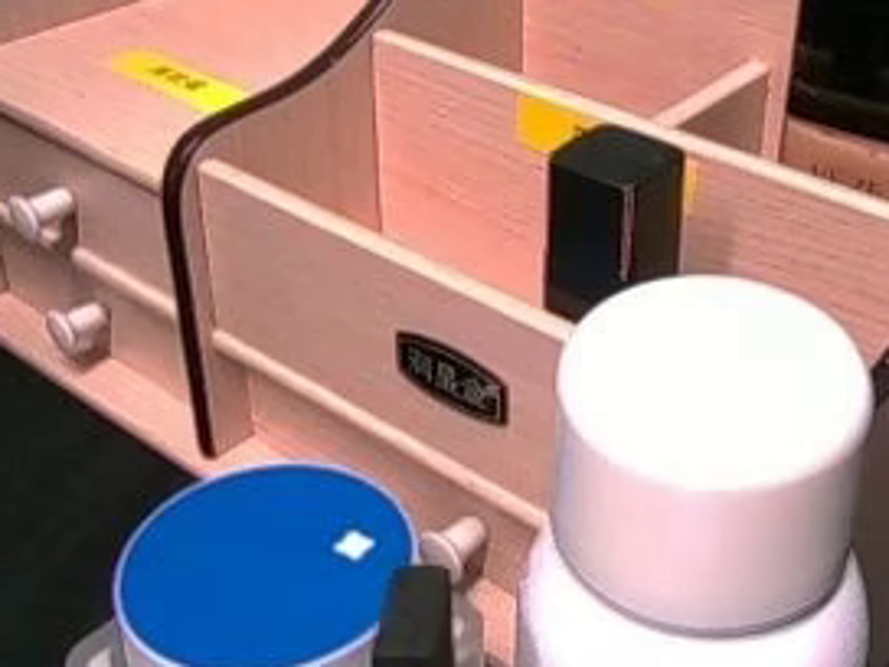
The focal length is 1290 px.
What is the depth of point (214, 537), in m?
0.237
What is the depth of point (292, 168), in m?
0.315
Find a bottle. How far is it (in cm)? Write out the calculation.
Position in the image: (691, 613)
Edge pixels: (525, 581), (865, 589)
Apparent size = √((865 − 525)² + (589 − 581)²) = 340 px
Real size ≈ 3.7 cm
Distance from the camera = focal length × real size ÷ apparent size = 1290 × 3.7 ÷ 340 = 14.0 cm
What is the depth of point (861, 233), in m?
0.258
